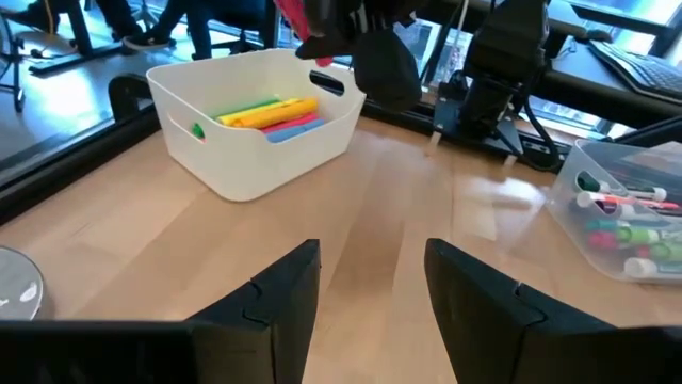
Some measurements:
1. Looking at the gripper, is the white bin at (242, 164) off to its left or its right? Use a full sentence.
To grasp the white bin at (242, 164), the jaws have to slide left.
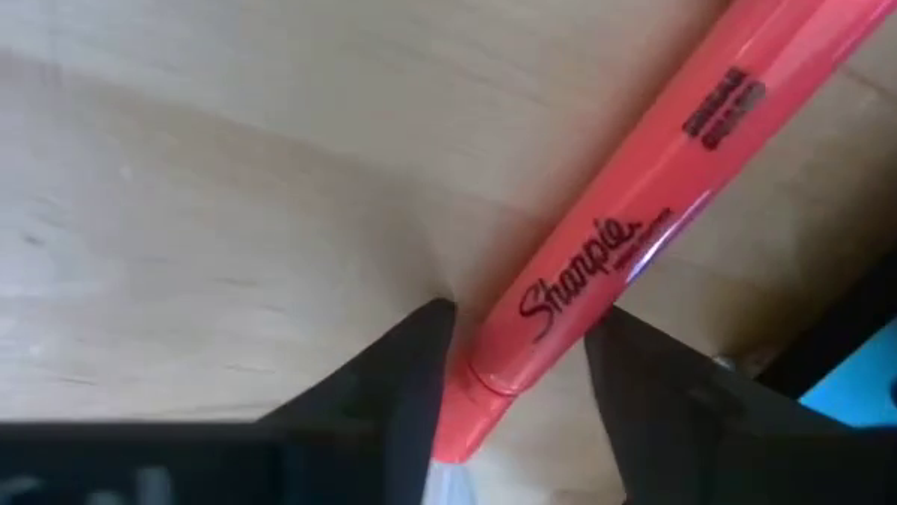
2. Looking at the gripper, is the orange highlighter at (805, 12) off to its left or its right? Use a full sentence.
To grasp the orange highlighter at (805, 12), the jaws have to slide right.
